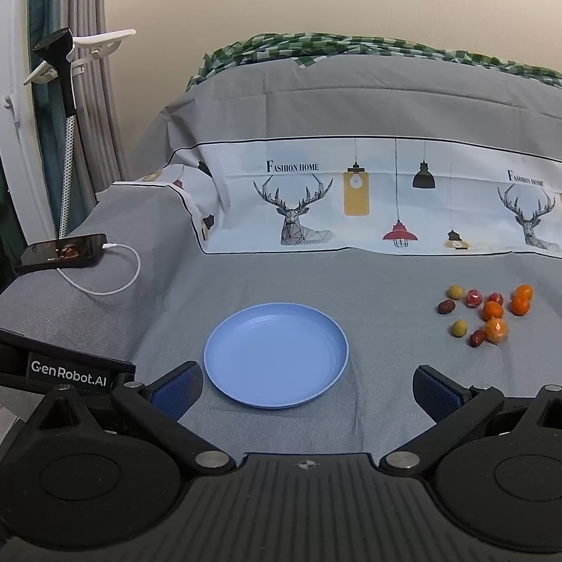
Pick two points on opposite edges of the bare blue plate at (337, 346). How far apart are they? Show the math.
Actual span: about 20.0 cm
Edge pixels: (203, 356), (348, 356)
Span in the image = 348 - 203 = 145 px
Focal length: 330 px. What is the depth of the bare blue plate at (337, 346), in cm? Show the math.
Depth = focal length * actual span / span in the image = 330 * 20.0 / 145 = 45.5 cm
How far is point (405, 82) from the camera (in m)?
0.645
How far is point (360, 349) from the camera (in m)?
0.461
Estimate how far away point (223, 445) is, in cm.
34.2
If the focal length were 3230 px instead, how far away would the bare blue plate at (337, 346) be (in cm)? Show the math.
Depth = focal length * actual span / span in the image = 3230 * 20.0 / 145 = 445.5 cm
